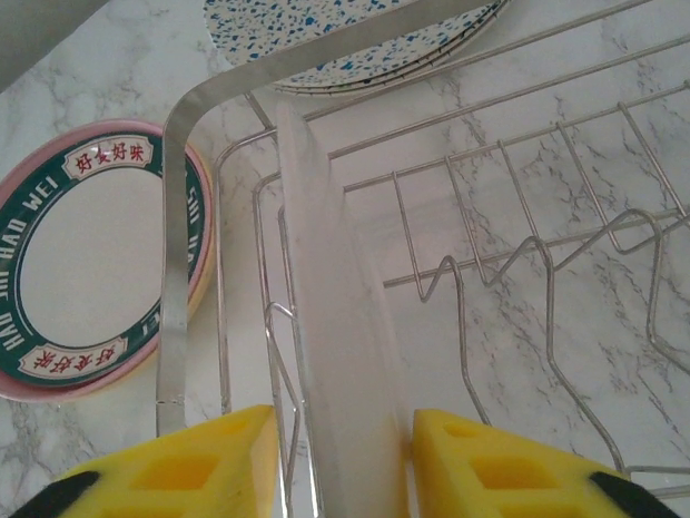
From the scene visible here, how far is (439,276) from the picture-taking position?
0.24 meters

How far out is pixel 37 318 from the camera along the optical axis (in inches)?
11.55

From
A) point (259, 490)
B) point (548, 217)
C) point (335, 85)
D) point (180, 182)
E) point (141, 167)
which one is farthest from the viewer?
point (141, 167)

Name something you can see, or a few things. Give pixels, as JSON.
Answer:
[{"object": "plate", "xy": [337, 345]}, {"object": "rack", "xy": [347, 323]}]

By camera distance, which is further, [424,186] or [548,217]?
[424,186]

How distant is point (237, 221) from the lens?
0.983ft

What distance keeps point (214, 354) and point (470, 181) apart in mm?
189

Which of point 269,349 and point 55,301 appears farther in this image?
point 55,301

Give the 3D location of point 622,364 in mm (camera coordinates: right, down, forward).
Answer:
(132, 50, 207)

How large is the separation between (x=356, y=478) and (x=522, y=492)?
0.02m

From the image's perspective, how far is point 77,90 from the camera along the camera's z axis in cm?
40.3

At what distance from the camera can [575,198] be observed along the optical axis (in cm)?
23.7

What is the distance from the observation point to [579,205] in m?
0.24

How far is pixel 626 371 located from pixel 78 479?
225 millimetres

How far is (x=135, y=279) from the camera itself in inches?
11.46

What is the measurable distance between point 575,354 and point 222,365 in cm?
19.3

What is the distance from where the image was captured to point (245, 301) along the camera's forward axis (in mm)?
277

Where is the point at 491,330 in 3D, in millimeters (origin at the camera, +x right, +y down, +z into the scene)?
(77, 37, 229)
